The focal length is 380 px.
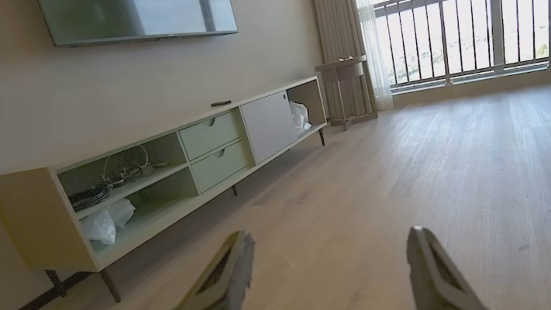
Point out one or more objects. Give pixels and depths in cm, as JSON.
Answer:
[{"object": "low TV cabinet", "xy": [180, 164], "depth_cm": 171.4}]

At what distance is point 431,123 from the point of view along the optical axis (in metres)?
2.646

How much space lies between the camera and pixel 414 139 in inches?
93.26

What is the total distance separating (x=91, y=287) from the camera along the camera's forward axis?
5.209 feet

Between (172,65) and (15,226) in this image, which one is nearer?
(15,226)

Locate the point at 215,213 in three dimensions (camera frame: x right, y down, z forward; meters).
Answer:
(-0.305, 0.307, 2.040)

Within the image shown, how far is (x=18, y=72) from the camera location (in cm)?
153.6

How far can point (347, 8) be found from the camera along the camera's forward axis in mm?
3371

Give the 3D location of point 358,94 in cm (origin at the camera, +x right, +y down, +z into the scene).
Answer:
(74.7, -53.8, 343.6)

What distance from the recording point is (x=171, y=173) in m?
1.649

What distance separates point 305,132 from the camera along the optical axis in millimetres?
2577

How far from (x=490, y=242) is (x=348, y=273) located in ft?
1.440

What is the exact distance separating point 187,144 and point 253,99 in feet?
1.718

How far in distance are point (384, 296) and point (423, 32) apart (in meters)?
3.015

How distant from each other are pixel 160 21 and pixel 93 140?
0.692 m

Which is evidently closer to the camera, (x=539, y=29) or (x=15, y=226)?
(x=15, y=226)

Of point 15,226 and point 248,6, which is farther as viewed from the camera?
point 248,6

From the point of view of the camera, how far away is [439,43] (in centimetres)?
334.9
